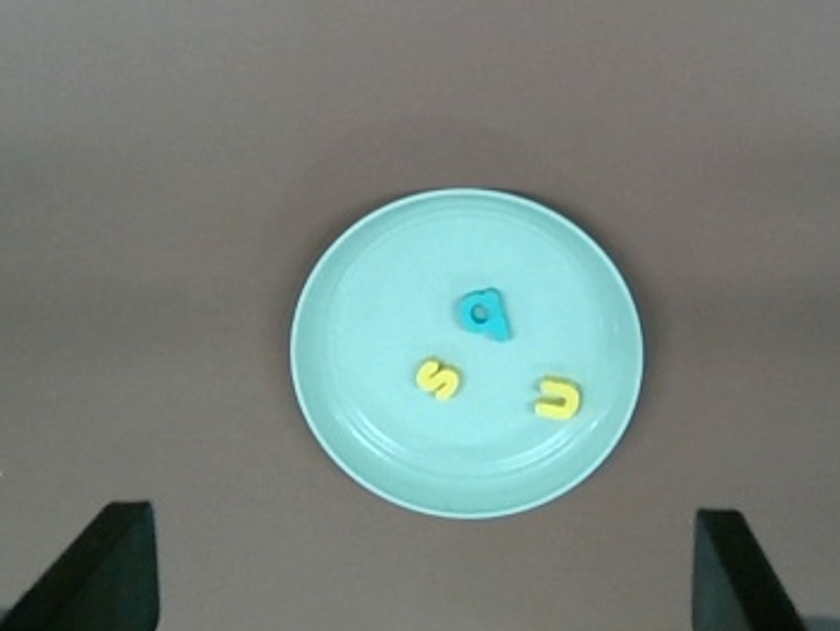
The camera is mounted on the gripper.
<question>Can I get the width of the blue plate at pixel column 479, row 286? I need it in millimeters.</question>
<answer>197 millimeters</answer>
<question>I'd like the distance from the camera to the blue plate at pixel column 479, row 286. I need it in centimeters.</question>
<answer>52.9 centimeters</answer>
